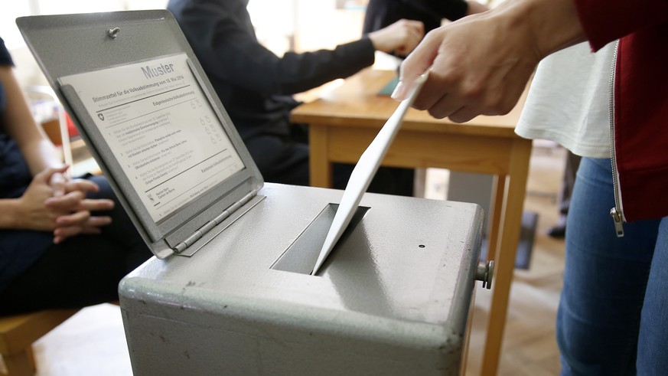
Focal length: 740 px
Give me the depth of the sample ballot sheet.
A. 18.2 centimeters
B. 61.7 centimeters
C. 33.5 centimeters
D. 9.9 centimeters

B

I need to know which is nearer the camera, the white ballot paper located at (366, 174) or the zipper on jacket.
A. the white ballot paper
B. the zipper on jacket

A

